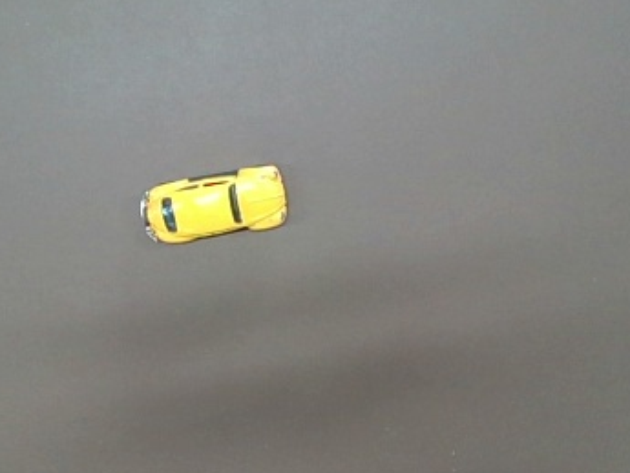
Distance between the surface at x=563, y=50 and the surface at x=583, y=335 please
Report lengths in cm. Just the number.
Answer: 22.5
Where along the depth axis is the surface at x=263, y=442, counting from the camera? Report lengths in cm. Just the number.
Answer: 58.2
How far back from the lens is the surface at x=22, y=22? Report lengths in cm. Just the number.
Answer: 51.8
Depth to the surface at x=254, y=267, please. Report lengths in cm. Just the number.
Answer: 55.9
